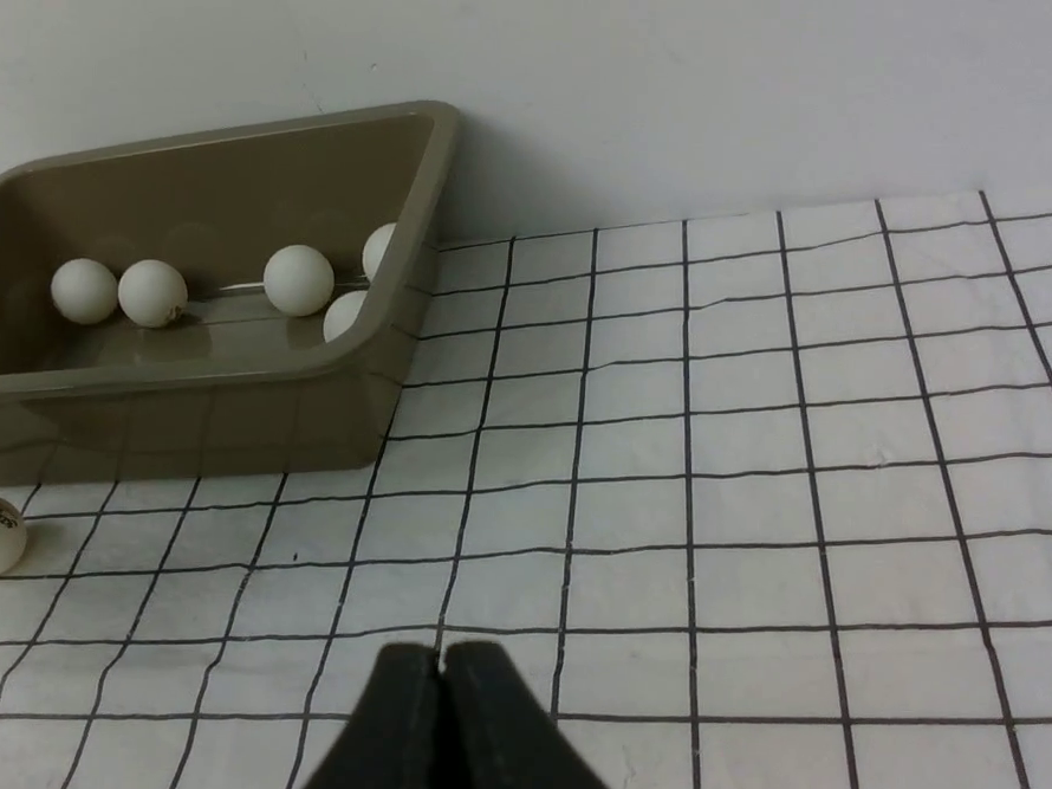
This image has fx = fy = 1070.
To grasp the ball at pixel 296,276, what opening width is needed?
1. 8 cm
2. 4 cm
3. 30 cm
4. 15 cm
2.
